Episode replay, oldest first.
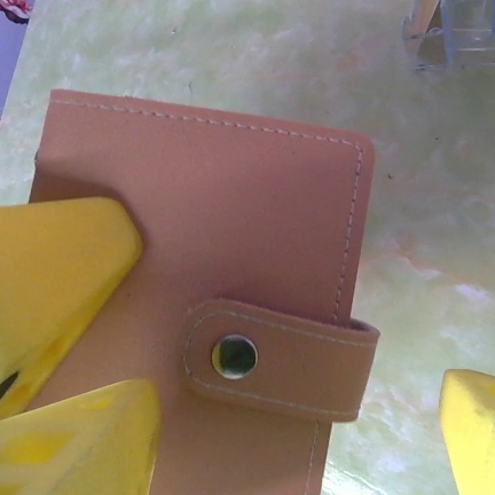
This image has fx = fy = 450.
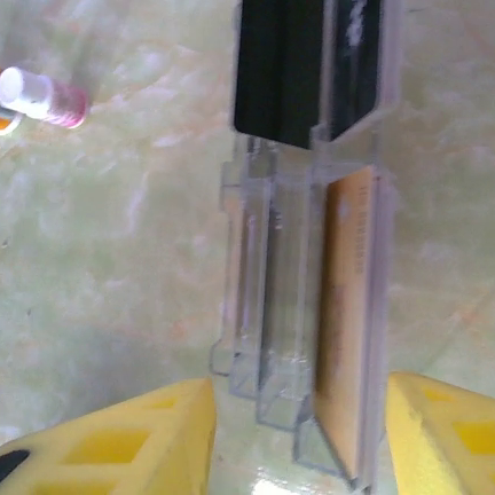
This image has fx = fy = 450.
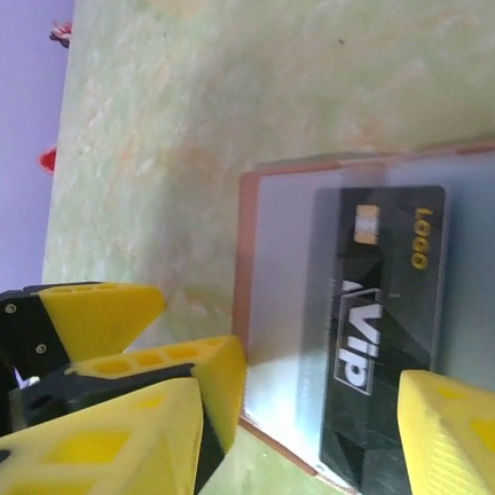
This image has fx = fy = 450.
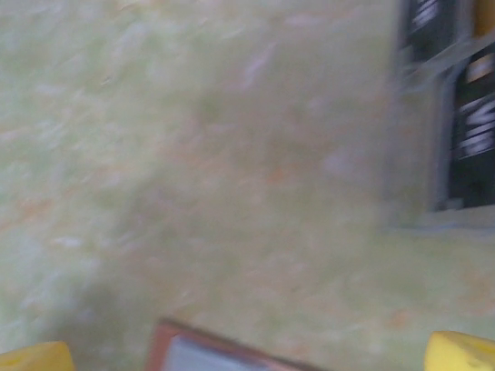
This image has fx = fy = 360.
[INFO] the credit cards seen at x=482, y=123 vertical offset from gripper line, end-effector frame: Up: 4 centimetres
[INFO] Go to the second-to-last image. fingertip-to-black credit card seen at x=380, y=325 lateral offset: Right: 2 centimetres
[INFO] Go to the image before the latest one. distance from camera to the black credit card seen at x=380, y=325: 12 centimetres
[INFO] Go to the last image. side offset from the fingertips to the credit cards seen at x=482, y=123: Right: 12 centimetres
